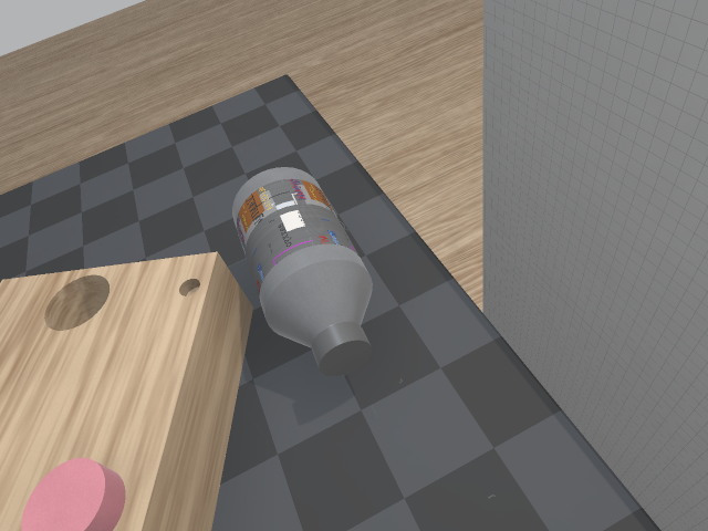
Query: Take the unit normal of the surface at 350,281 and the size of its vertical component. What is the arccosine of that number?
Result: ~58 degrees.
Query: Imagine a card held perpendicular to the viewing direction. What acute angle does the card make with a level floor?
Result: ~41 degrees.
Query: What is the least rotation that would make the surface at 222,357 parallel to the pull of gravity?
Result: ~0 degrees.
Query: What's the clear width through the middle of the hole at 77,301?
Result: ~0.04 m.
